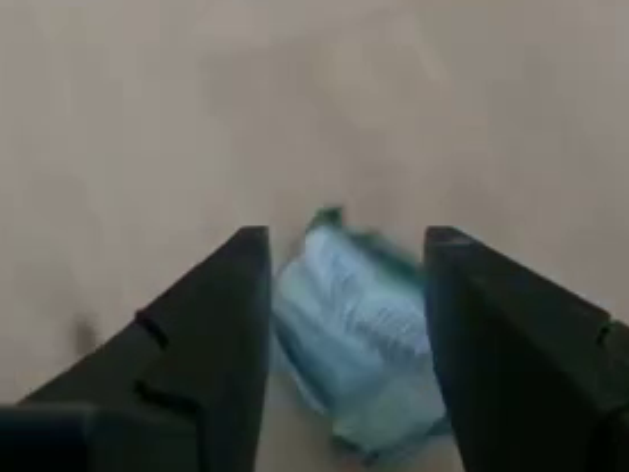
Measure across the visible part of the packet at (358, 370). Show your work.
Physical span ≈ 4.0 cm
Edges: (331, 211), (375, 462)
Span in the image = √((375 - 331)² + (462 - 211)²) = 255 px
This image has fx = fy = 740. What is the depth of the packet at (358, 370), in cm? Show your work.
Depth = focal length × physical span / span in the image = 740 × 4.0 / 255 = 11.6 cm
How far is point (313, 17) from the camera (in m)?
0.144
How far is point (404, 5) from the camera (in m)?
0.150
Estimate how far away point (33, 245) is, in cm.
11.6
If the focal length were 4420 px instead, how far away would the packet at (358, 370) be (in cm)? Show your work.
Depth = focal length × physical span / span in the image = 4420 × 4.0 / 255 = 69.3 cm
